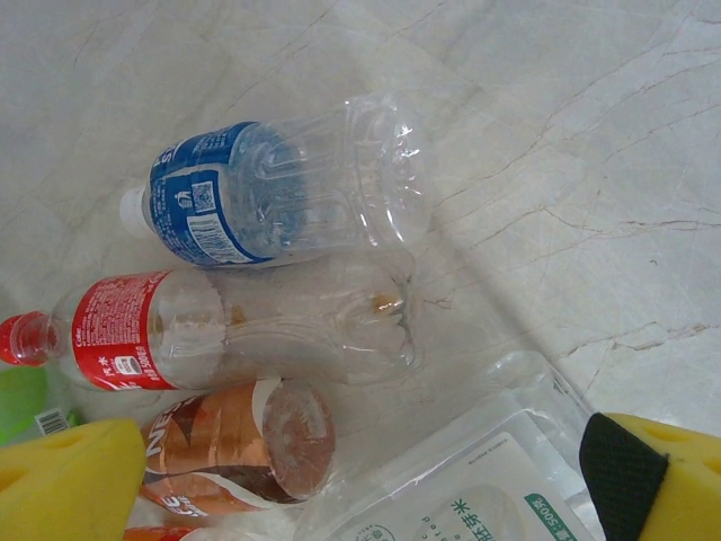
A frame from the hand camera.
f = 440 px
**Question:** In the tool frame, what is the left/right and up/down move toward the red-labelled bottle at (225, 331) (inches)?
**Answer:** 2.5 in left, then 1.7 in down

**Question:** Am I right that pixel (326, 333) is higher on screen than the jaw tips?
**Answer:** yes

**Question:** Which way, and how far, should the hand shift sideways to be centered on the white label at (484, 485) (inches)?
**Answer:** 1.9 in right

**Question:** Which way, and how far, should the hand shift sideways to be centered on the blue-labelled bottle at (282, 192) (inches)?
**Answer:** 1.2 in left

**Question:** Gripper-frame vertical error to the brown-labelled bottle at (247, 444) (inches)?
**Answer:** 3.0 in down

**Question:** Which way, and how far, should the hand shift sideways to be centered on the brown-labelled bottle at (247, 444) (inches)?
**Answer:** 1.9 in left

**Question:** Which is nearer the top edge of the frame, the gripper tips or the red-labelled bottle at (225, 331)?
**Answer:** the red-labelled bottle at (225, 331)

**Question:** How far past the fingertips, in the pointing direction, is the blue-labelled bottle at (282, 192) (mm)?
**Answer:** 100 mm

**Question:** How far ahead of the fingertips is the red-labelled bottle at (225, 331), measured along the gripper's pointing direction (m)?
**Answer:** 0.105 m

